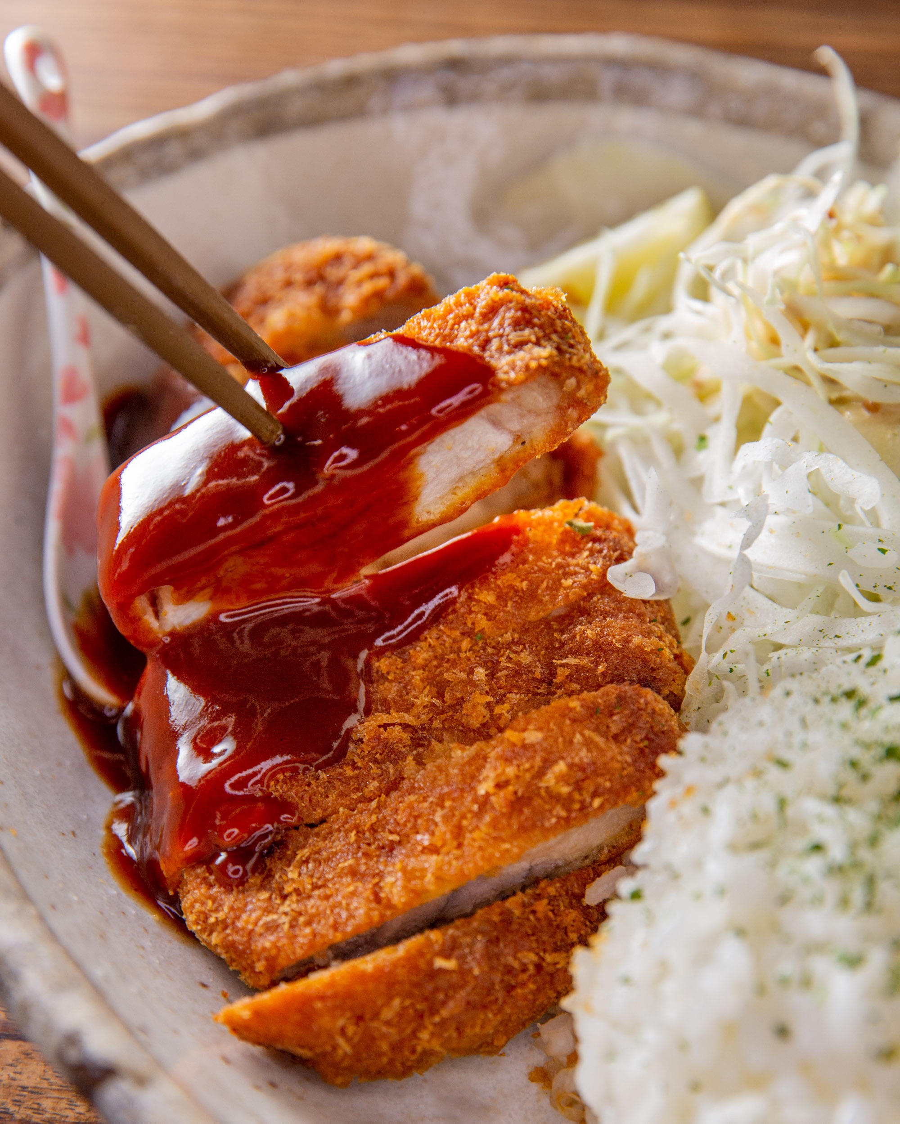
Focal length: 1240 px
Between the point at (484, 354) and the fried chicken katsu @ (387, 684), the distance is 5.8cm.
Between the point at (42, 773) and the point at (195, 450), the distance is 6.9cm.
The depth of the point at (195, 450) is 20.0cm.
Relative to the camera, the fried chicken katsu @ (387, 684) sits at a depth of 21.3cm.
